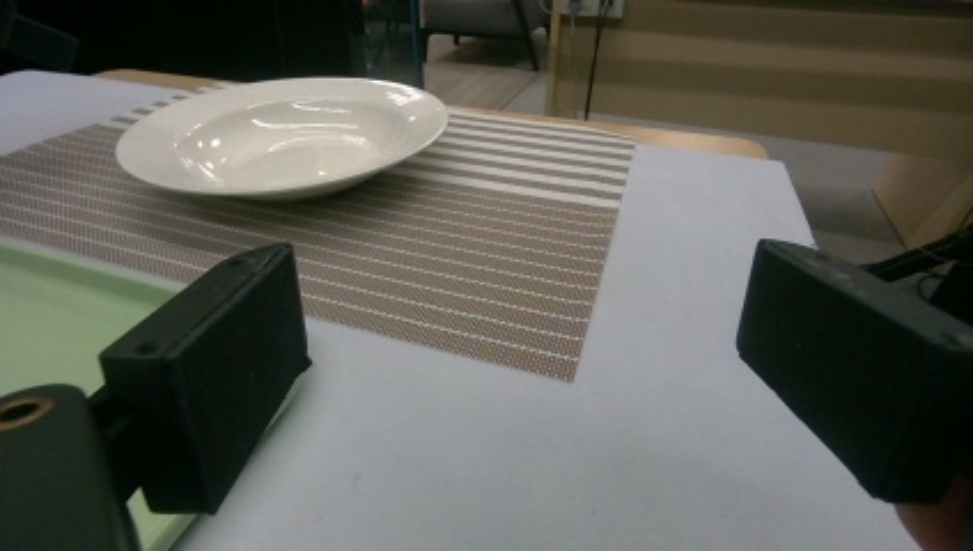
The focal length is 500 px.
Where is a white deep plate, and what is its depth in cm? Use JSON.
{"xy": [287, 138], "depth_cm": 39.0}
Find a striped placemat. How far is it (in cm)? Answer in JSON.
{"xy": [450, 253], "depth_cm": 27.9}
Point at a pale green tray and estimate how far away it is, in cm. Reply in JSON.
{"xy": [72, 304], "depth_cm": 23.5}
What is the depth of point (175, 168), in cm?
31.1
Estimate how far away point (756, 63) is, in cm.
133.2
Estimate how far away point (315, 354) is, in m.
0.217
